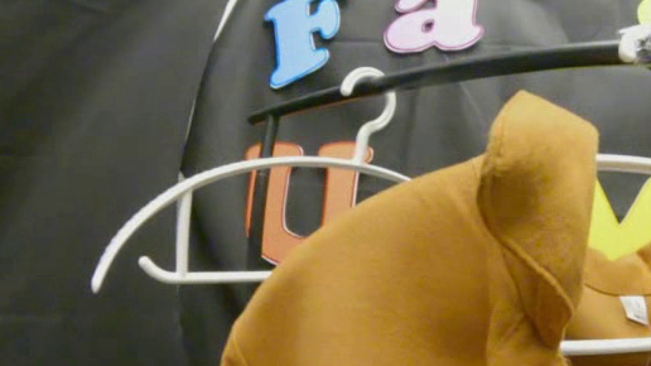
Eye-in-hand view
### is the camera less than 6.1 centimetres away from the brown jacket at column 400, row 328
nope

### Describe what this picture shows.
A mustard-brown garment is close to the camera beside a white hanger on a black rail, with colourful letters on a dark backdrop behind.

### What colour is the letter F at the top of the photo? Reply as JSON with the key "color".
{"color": "blue"}

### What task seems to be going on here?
Handling clothes on a rack

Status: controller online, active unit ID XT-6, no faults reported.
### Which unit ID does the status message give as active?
The active unit ID is XT-6.

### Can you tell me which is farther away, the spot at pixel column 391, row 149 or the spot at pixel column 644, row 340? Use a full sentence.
Measured from the camera, the farther of the spot at pixel column 391, row 149 and the spot at pixel column 644, row 340 is the spot at pixel column 391, row 149.

